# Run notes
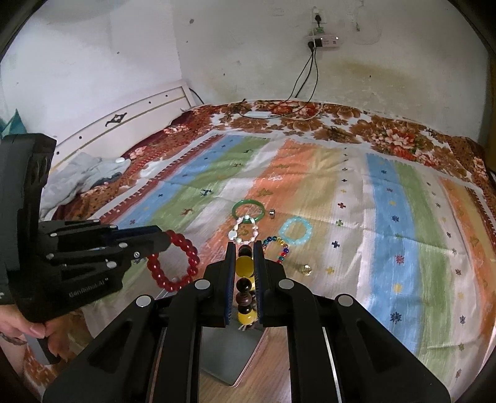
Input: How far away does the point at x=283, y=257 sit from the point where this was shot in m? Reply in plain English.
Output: In camera coordinates, the point at x=283, y=257 has a depth of 0.320 metres.
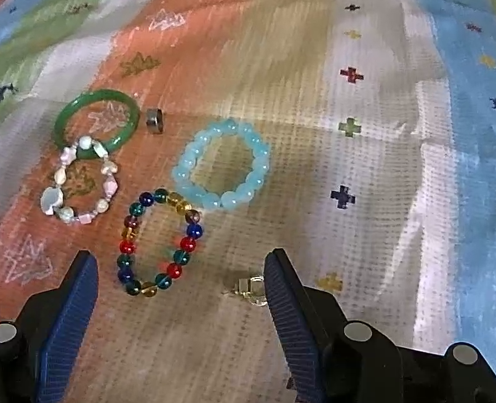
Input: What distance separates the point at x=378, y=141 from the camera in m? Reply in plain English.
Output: The point at x=378, y=141 is at a depth of 0.256 metres.
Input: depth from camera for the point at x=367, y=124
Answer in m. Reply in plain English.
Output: The estimated depth of the point at x=367, y=124 from the camera is 0.264 metres.
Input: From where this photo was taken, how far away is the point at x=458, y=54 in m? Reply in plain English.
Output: The distance between the lens and the point at x=458, y=54 is 0.300 metres.
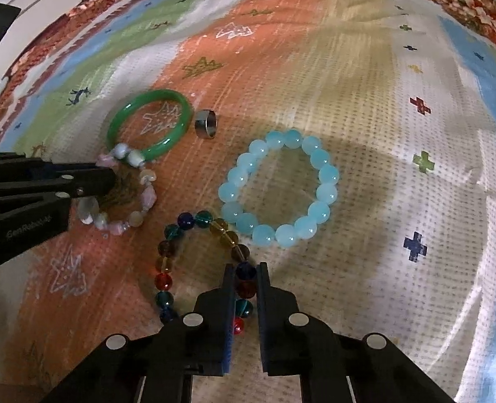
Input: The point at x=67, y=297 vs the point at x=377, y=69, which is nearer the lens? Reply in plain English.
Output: Of the point at x=67, y=297 and the point at x=377, y=69, the one in front from the camera's view is the point at x=67, y=297.
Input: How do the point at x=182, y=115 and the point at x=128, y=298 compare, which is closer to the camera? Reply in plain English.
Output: Of the point at x=182, y=115 and the point at x=128, y=298, the shallower in depth is the point at x=128, y=298.
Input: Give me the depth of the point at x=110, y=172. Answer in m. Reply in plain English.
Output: Measured from the camera, the point at x=110, y=172 is 0.152 metres away.
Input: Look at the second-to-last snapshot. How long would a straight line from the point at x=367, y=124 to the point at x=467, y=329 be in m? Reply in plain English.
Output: A string stretched from the point at x=367, y=124 to the point at x=467, y=329 would measure 0.157 metres.
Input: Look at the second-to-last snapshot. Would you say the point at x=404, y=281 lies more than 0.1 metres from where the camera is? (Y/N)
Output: Y.
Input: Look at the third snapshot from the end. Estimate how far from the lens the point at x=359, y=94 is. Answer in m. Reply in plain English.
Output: Seen from the camera, the point at x=359, y=94 lies at a depth of 0.756 metres.
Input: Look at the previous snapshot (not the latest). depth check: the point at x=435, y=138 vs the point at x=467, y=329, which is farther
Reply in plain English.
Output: Comparing the point at x=467, y=329 and the point at x=435, y=138, the more distant object is the point at x=435, y=138.
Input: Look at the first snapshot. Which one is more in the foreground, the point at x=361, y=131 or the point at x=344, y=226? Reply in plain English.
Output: Depth-wise, of the point at x=361, y=131 and the point at x=344, y=226, the nearer is the point at x=344, y=226.
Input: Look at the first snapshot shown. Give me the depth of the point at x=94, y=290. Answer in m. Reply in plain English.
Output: The distance from the camera to the point at x=94, y=290 is 0.071 metres.
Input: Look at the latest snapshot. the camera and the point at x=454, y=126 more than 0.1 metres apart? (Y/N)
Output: Y.
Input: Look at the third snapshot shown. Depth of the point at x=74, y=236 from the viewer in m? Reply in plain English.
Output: The depth of the point at x=74, y=236 is 0.141 metres.
